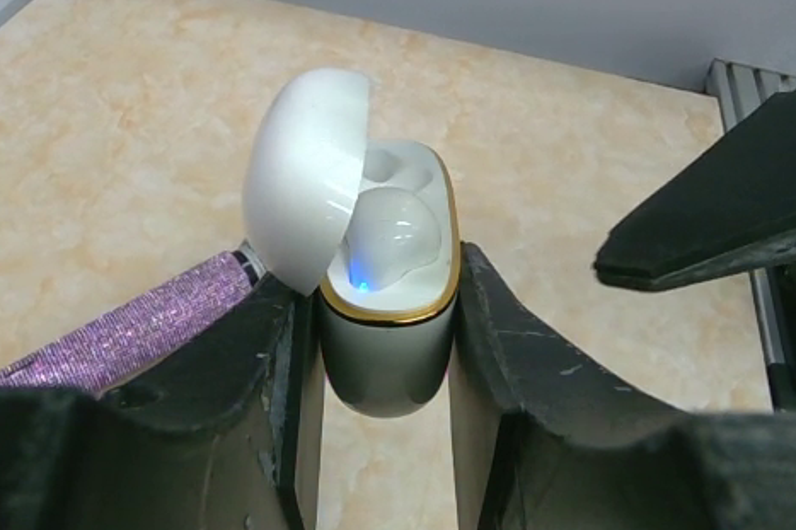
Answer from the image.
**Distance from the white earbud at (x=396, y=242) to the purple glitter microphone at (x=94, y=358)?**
Around 36.8 cm, point to point.

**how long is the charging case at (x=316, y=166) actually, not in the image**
It's about 5.2 cm long.

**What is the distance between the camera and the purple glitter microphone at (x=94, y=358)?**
Around 42.4 cm.

